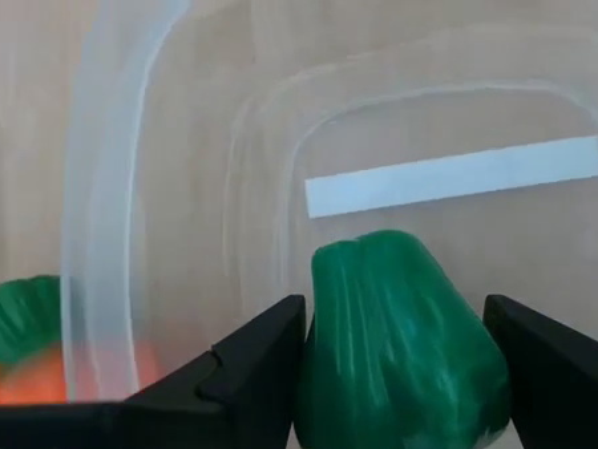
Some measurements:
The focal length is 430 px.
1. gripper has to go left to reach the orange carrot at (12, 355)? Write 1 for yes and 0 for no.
1
